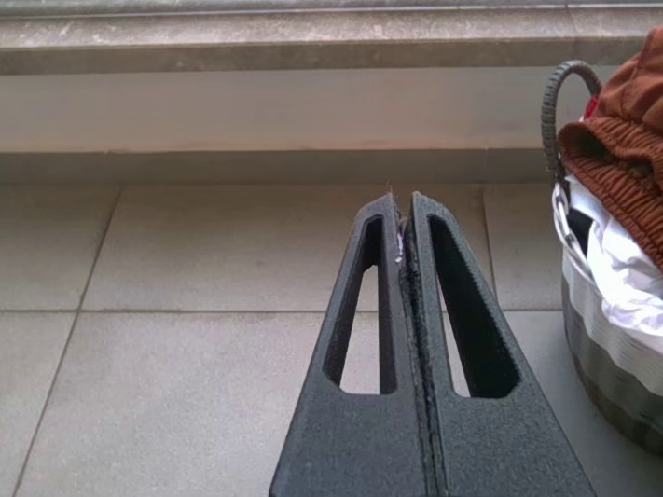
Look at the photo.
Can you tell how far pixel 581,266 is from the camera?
roughly 19.5 inches
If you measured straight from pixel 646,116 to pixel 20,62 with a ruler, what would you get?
roughly 30.2 inches
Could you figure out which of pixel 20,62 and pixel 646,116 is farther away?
pixel 20,62
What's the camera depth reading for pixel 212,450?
roughly 30.0 inches
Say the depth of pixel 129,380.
roughly 32.4 inches
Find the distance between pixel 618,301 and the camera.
roughly 17.5 inches
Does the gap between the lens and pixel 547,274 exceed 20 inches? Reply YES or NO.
YES
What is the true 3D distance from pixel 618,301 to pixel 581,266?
roughly 2.3 inches
